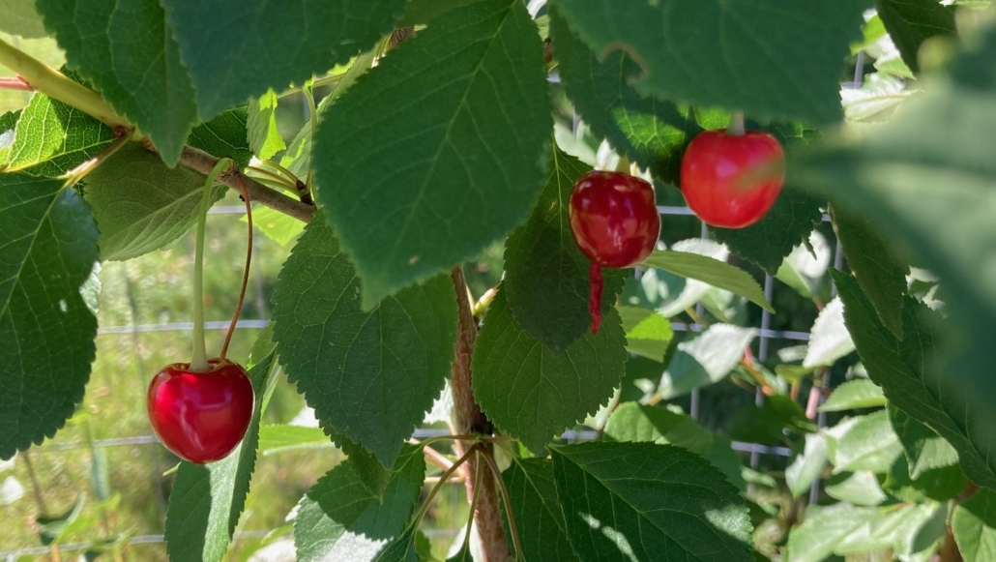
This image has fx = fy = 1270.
<question>am i right that the spot at (924, 25) is further from camera than the spot at (505, 392)
(Y/N)</question>
<answer>N</answer>
<question>depth of the green leaf at (361, 343)
Measure in cm.</question>
<answer>24.4 centimeters</answer>
<question>Range to the cherry stem at (198, 268) (cm)?</question>
<answer>24.8 centimeters</answer>
<question>At what distance from the camera does the spot at (864, 171) appear (cm)?</question>
<answer>13.0 centimeters</answer>
